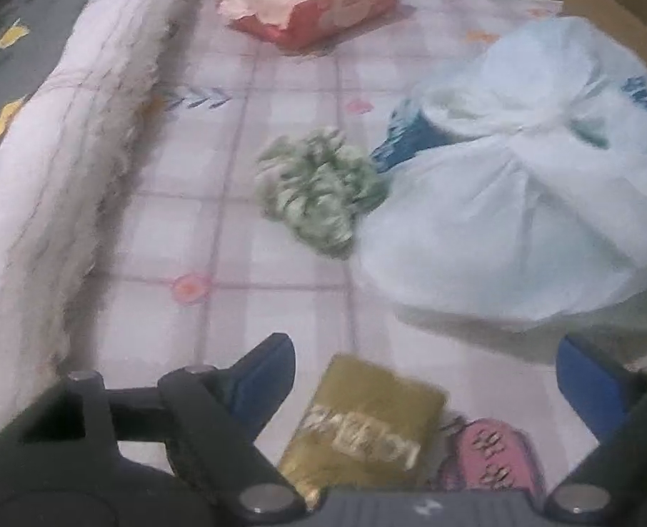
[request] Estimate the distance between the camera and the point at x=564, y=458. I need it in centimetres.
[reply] About 22.2cm.
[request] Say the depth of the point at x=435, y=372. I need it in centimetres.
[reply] It's roughly 26.1cm from the lens.
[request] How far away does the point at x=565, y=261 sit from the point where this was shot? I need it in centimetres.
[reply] Close to 23.2cm.
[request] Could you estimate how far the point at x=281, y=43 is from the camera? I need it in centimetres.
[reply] It's roughly 49.8cm from the lens.
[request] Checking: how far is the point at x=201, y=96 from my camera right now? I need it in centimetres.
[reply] About 43.7cm.
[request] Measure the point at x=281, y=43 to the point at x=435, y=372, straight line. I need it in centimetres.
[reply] That's roughly 37.4cm.
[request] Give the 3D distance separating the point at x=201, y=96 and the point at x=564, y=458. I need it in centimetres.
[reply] Roughly 38.5cm in a straight line.
